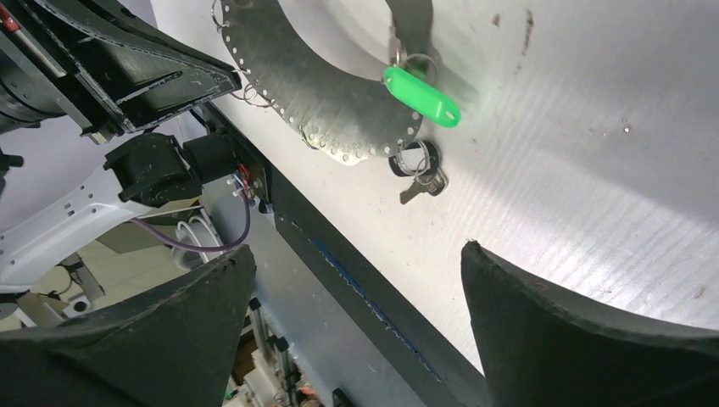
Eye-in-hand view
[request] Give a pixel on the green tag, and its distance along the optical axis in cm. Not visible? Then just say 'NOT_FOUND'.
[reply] 422,96, 18.2 centimeters
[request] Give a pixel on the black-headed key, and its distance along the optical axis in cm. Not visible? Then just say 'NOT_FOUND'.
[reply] 420,169, 24.2 centimeters
